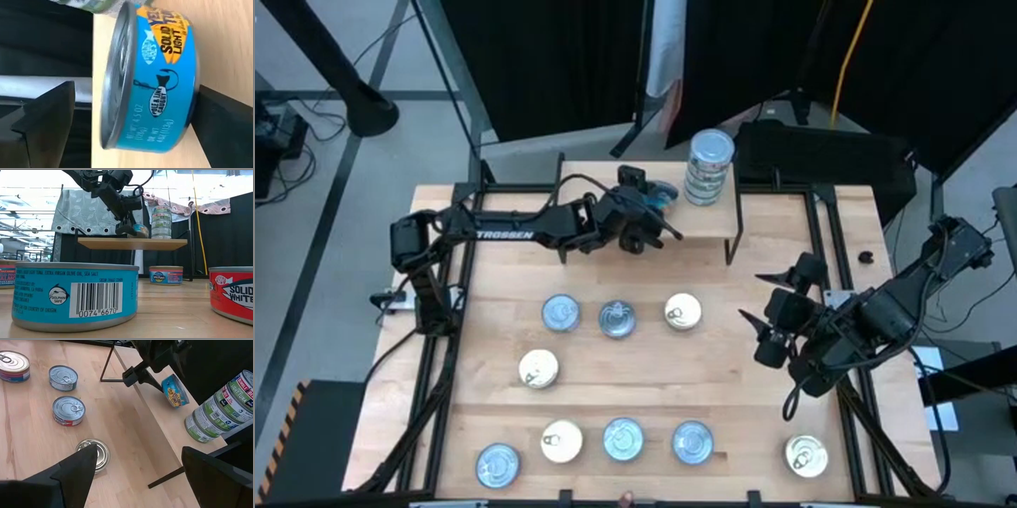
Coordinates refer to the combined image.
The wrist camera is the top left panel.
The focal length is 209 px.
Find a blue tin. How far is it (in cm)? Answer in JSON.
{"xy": [153, 75], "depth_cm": 8.8}
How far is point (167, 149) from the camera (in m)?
0.10
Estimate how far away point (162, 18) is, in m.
0.10
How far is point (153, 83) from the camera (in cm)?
8.8
